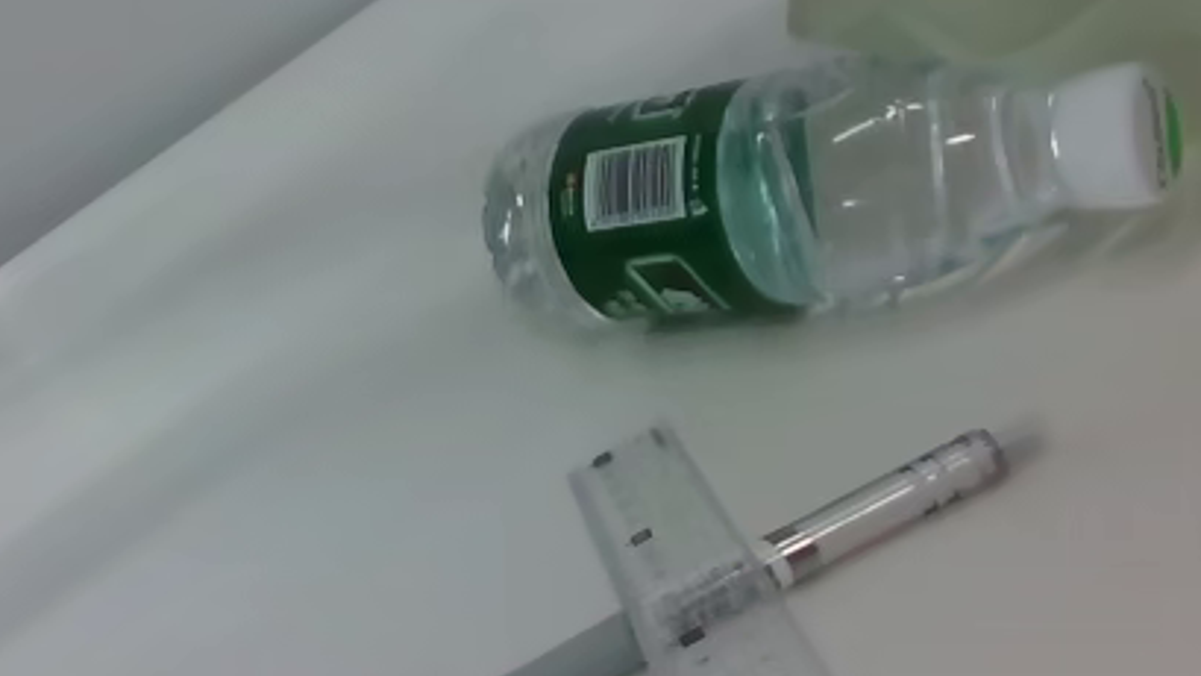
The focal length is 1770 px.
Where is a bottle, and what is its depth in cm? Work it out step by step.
Pixel: (850, 183)
Edge pixels: (495, 256), (1178, 119)
Size in pixels = √((1178 - 495)² + (256 - 119)²) = 697 px
Physical size ≈ 17.9 cm
Distance = focal length × physical size / size in pixels = 1770 × 17.9 / 697 = 45.5 cm
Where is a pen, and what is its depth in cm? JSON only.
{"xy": [967, 468], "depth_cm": 37.1}
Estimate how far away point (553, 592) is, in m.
0.419
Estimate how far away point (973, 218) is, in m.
0.417
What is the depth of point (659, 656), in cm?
37.3
